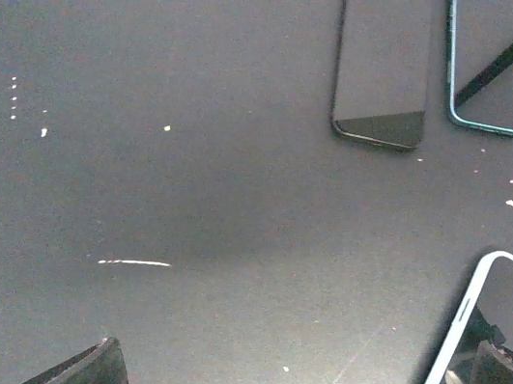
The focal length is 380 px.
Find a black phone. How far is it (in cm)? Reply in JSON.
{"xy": [380, 92], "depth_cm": 28.1}
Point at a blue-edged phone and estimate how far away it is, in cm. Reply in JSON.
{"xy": [490, 31], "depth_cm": 30.8}
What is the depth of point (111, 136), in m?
0.244
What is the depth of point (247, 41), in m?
0.274
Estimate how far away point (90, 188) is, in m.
0.236
